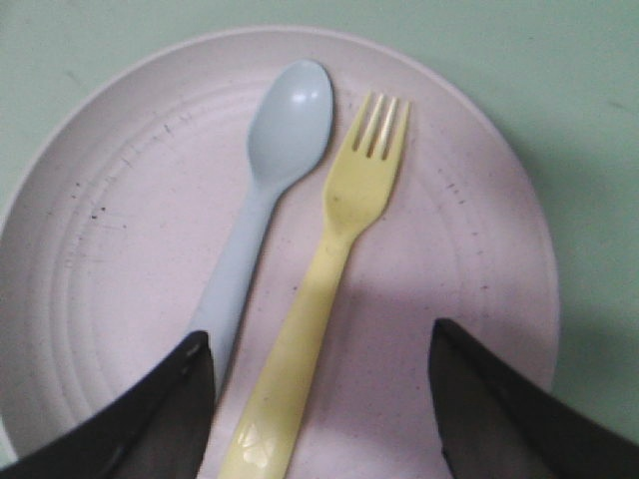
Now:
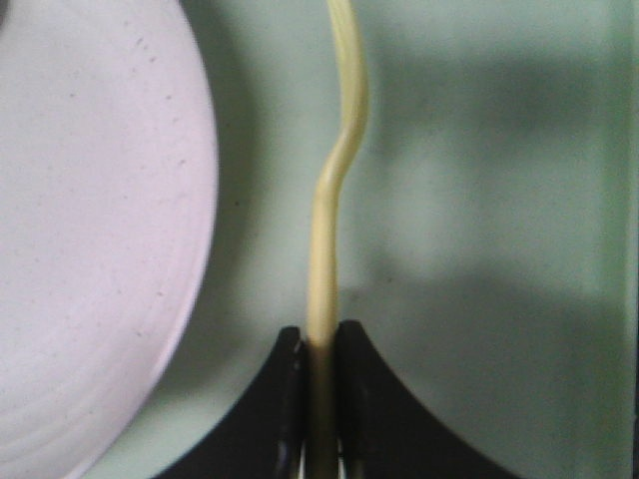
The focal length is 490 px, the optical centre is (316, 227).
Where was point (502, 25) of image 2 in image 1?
out of view
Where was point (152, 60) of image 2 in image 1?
[458, 198]
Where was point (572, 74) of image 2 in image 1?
out of view
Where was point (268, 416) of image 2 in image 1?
on the gripper
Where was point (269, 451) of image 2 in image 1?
on the gripper
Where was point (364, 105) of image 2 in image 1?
out of view
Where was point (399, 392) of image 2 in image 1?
on the gripper
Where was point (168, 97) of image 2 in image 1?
[472, 230]
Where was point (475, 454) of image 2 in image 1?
on the gripper
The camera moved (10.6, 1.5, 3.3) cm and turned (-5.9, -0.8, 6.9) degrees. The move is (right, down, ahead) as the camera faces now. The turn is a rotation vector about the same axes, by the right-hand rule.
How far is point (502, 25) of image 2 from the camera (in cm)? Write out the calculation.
Same point in image 1: out of view, so can't triangulate
Estimated depth ≈ 14.5 cm
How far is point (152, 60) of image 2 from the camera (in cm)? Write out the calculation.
Same point in image 1: (458, 198)
Lens distortion: small
With the camera's turn undone = (458, 198) rotated by (5.9, 0.8, -6.9) degrees = (460, 129)
Parallax in x = 460 − 152 = 308 px
Pixels from centre = 460 − 316 = 144 px
Depth = (focal length × move right − pixels from centre × move ahead) / parallax = (490 × 10.6 − 144 × 3.3) / 308 = (5194 − 475.2) / 308 = 4718.8 / 308 = 15.3 cm
